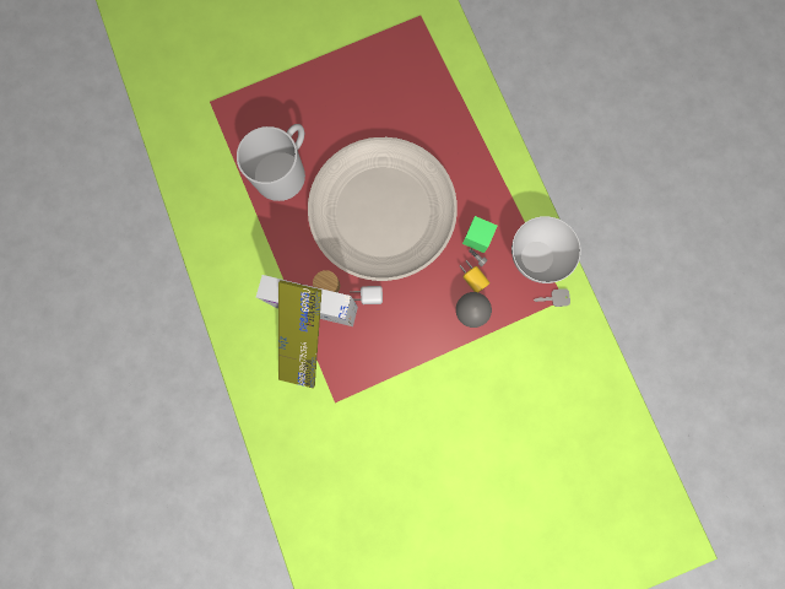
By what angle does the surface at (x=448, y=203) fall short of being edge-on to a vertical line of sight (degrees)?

59

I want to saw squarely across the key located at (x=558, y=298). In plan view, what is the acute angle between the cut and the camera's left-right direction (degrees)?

90

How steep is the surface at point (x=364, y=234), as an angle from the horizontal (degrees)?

0

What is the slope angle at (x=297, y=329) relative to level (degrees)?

49

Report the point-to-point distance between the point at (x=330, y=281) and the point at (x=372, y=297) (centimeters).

6.9

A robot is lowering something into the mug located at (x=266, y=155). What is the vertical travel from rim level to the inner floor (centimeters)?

7.9

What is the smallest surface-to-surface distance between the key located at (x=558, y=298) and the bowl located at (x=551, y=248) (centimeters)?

2.6

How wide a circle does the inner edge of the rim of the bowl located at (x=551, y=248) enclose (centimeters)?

10.0

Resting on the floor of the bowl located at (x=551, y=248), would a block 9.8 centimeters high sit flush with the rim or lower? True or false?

false

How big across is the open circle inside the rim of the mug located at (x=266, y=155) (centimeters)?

8.6

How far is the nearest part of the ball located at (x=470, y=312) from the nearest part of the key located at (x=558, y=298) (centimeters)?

7.7

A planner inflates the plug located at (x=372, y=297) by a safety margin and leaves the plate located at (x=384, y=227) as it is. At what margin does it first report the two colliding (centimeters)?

0.9

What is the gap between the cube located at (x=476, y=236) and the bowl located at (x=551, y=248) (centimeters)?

3.1

